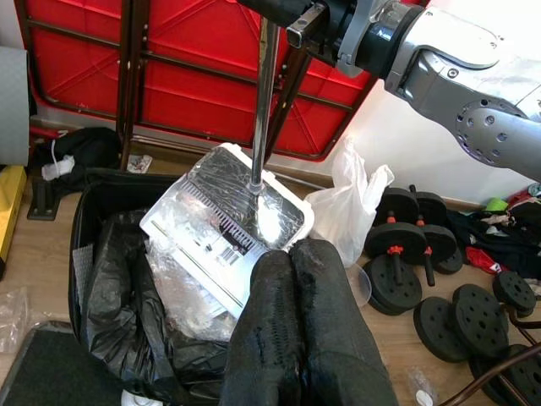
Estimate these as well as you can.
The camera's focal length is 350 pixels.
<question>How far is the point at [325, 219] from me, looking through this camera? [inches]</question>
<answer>Measured from the camera, the point at [325, 219] is 44.7 in away.</answer>
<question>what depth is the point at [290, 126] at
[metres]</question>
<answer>The point at [290, 126] is at a depth of 1.035 m.</answer>
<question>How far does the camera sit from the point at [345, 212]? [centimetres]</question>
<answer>The range from the camera to the point at [345, 212] is 111.4 cm.</answer>
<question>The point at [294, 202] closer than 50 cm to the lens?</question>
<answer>nope</answer>
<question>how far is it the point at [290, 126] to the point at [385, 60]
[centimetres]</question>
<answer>The 3D distance between the point at [290, 126] and the point at [385, 60] comes to 80.7 cm.</answer>
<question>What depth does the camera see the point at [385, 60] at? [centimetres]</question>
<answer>The distance between the lens and the point at [385, 60] is 23.8 cm.</answer>
